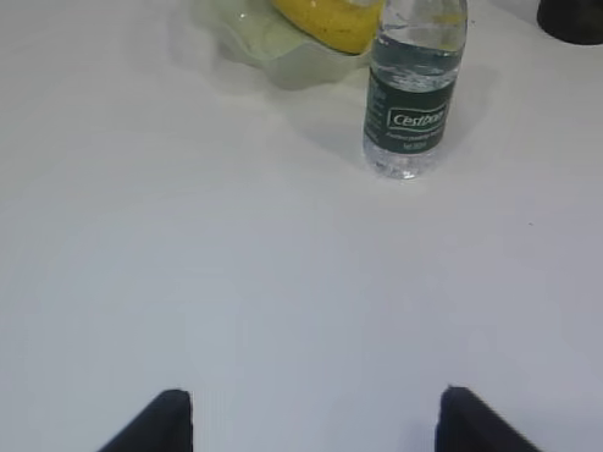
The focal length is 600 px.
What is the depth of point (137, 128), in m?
0.501
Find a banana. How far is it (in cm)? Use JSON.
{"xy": [344, 25], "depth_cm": 53.3}
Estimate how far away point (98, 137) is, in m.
0.495
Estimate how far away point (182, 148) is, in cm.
48.7
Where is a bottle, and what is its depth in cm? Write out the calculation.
Pixel: (420, 37)
Edge pixels: (370, 81), (451, 91)
Size in pixels = √((451 − 370)² + (91 − 81)²) = 82 px
Actual size ≈ 5.4 cm
Depth = focal length × actual size ÷ size in pixels = 600 × 5.4 ÷ 82 = 39.5 cm
